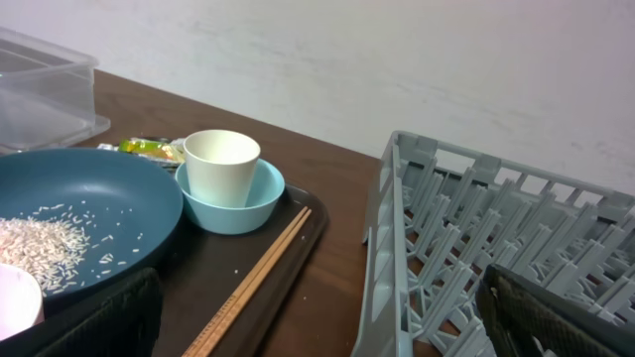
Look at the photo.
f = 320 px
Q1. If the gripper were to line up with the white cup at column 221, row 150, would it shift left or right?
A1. left

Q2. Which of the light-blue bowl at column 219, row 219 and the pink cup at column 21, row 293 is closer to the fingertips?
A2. the pink cup

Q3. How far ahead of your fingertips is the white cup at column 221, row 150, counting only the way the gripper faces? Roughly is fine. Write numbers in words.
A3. ten inches

